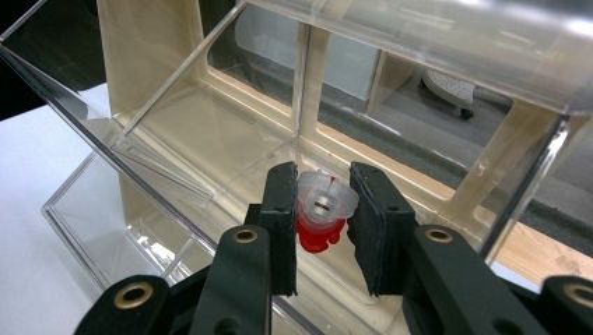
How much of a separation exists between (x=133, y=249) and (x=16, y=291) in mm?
98

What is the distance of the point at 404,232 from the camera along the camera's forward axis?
0.075 meters

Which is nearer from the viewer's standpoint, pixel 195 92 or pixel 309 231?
pixel 309 231

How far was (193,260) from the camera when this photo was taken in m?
0.300

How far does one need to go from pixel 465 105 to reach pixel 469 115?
3.32 inches

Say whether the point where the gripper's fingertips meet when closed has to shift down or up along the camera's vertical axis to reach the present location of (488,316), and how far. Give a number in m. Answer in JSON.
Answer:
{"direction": "down", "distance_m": 0.017}

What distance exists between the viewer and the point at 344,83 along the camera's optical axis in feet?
5.150

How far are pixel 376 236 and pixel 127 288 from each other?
0.056m

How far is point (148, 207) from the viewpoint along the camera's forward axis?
0.332 m

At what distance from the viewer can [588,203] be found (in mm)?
1227

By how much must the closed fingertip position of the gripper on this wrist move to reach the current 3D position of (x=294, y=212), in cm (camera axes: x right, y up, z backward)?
(-0.9, -0.5, 3.2)

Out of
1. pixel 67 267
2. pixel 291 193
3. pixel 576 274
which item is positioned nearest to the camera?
pixel 291 193

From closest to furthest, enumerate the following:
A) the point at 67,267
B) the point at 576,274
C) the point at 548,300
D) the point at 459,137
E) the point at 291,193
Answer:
the point at 548,300, the point at 291,193, the point at 67,267, the point at 576,274, the point at 459,137

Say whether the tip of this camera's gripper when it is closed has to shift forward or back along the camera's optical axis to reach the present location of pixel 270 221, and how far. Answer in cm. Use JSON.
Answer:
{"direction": "back", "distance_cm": 3.8}

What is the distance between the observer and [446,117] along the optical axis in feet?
5.235

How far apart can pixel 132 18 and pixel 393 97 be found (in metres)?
1.665

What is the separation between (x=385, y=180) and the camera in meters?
0.092

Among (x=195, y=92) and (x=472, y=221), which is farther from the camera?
(x=195, y=92)

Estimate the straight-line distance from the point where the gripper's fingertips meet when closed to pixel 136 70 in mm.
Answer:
210

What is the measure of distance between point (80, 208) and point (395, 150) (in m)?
1.304

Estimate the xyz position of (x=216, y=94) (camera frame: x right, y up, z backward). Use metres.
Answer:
(-0.074, 0.067, -0.280)

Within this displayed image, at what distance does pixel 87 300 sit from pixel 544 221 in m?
1.448

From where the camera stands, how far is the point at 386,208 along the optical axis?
75 millimetres

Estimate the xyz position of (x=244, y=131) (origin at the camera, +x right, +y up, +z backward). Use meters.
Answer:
(-0.044, 0.030, -0.257)

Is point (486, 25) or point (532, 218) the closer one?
point (486, 25)

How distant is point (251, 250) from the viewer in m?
0.064

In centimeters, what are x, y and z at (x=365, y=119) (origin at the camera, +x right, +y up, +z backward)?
(35.3, 24.2, -154.1)
